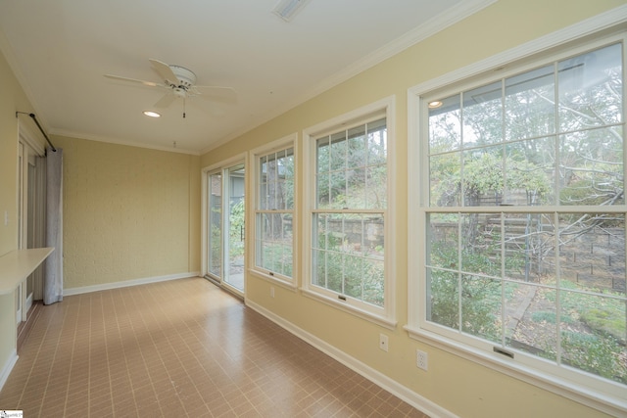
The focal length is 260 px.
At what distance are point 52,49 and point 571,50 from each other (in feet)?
11.1

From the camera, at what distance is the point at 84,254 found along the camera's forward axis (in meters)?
4.25

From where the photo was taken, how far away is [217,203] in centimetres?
503

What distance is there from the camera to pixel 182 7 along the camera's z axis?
5.18 ft

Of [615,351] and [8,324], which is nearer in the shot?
[615,351]

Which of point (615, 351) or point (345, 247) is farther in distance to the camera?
point (345, 247)

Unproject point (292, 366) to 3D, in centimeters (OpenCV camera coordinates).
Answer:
(-18, 137, 225)

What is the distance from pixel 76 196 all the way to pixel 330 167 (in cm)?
430

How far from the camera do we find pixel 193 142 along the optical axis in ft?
15.3

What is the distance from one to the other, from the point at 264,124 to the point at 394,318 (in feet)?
8.99

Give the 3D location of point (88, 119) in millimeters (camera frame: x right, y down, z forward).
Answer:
(-3061, -1214, 3525)

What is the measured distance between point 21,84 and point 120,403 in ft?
9.68

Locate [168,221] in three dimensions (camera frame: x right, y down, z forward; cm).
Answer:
(-281, 25, 504)

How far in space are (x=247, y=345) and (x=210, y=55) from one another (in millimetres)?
2654

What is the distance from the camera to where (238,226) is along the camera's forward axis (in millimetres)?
4445

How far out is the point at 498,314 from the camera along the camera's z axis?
60.2 inches

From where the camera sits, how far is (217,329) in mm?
2941

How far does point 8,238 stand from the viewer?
2199 millimetres

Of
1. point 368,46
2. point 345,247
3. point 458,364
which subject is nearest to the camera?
point 458,364

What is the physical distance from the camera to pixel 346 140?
2420 millimetres

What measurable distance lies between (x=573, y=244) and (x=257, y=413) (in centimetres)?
211

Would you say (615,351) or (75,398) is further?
(75,398)

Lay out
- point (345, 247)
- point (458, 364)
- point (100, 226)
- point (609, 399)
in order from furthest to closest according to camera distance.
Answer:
point (100, 226), point (345, 247), point (458, 364), point (609, 399)
